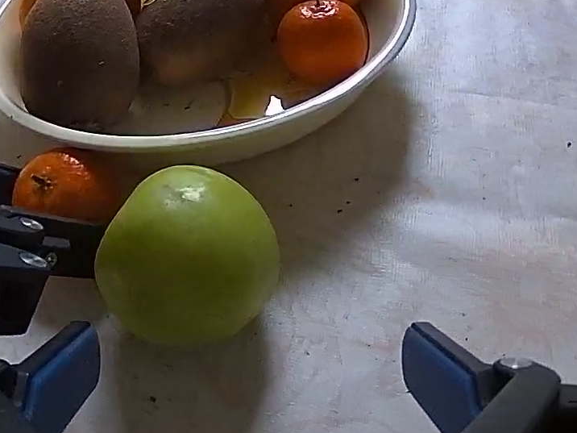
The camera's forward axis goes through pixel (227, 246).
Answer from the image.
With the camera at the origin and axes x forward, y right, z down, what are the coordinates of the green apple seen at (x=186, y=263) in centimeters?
(15.6, -1.5, 1.9)
